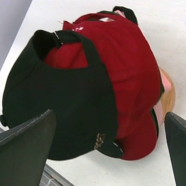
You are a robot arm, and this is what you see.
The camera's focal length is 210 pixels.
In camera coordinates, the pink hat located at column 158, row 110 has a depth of 38 centimeters.
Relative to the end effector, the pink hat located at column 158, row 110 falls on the right.
